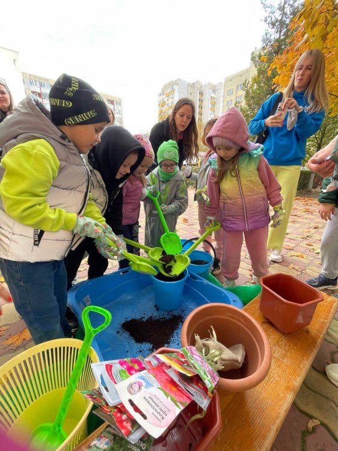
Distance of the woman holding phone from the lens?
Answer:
The distance from the camera to the woman holding phone is 171 cm.
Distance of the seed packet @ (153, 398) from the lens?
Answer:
The distance from the camera to the seed packet @ (153, 398) is 51 cm.
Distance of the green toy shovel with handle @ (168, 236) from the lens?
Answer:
The distance from the camera to the green toy shovel with handle @ (168, 236) is 147 cm.
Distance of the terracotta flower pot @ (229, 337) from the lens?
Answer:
The distance from the camera to the terracotta flower pot @ (229, 337) is 81 cm.
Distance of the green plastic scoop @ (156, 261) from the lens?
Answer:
The distance from the camera to the green plastic scoop @ (156, 261) is 125 cm.
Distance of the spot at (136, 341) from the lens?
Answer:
The distance from the camera to the spot at (136, 341) is 113 cm.
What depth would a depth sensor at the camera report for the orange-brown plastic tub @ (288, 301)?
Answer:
The estimated depth of the orange-brown plastic tub @ (288, 301) from the camera is 85 cm.
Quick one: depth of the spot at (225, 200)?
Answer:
Relative to the camera, the spot at (225, 200) sits at a depth of 142 cm.
